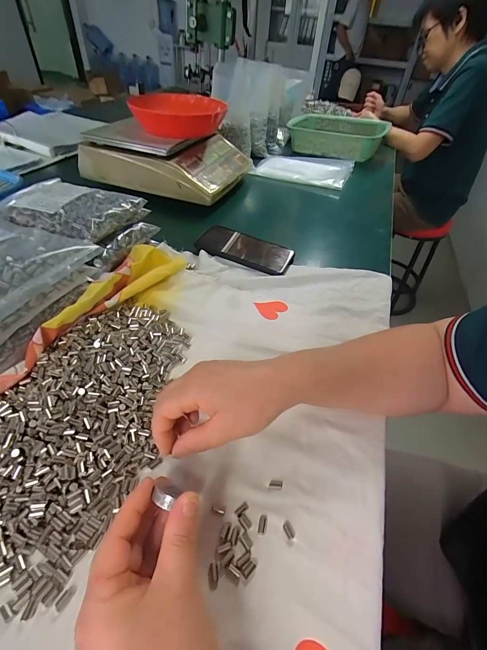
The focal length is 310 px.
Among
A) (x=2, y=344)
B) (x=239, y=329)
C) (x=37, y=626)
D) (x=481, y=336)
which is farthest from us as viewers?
(x=239, y=329)

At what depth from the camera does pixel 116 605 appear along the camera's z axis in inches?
6.32

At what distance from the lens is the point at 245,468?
278 millimetres

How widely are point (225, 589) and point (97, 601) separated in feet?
0.314

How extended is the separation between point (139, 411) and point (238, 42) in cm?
175.5

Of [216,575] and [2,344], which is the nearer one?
[216,575]

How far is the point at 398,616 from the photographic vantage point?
0.409 m

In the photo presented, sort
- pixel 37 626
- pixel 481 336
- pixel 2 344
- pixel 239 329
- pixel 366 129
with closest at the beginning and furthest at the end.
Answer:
1. pixel 37 626
2. pixel 481 336
3. pixel 2 344
4. pixel 239 329
5. pixel 366 129

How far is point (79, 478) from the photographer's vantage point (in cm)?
25.6

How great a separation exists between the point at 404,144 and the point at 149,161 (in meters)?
0.872

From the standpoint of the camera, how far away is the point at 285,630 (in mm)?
205

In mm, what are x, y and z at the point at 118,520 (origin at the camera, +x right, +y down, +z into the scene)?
(-78, 121, 191)

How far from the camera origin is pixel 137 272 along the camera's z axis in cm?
43.1

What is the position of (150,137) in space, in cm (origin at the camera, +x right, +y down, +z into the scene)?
(-19.8, -39.8, 65.5)

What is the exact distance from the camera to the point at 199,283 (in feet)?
1.486

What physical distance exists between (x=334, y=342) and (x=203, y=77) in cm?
139.7

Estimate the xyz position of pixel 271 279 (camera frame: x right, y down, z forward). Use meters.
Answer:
(0.043, -0.071, 0.475)

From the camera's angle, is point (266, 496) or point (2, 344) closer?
point (266, 496)

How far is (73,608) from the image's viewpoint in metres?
0.206

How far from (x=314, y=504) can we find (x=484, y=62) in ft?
4.401

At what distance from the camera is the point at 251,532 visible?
24.3 centimetres

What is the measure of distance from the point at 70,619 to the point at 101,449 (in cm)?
10.9
